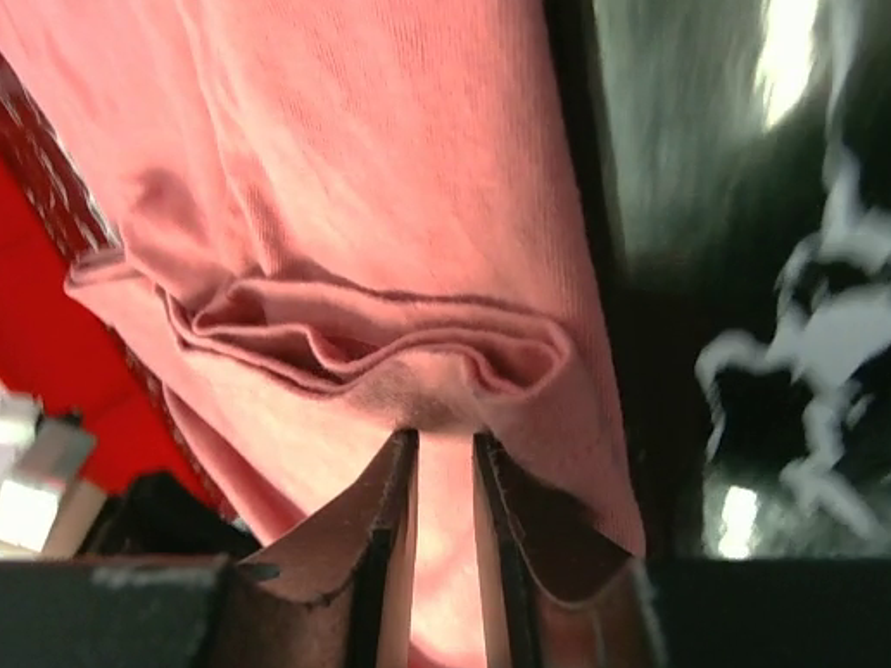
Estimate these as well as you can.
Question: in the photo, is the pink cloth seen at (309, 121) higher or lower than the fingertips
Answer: higher

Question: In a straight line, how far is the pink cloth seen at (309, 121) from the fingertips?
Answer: 7.1 centimeters

